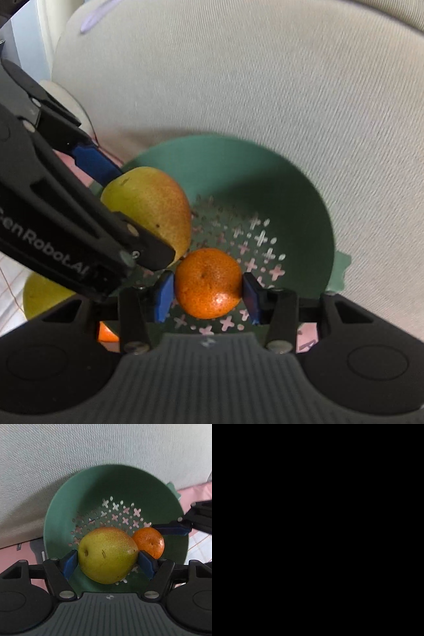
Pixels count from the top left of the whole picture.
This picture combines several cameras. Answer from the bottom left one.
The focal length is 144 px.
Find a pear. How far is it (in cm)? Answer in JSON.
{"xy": [107, 554], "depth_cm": 11.7}
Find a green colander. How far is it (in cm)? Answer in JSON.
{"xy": [89, 490], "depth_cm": 22.9}
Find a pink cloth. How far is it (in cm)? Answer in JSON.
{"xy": [4, 557], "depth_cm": 22.2}
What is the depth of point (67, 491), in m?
0.198
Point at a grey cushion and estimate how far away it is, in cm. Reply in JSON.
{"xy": [89, 428], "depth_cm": 16.9}
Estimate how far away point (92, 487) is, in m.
0.229
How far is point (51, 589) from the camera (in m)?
0.064
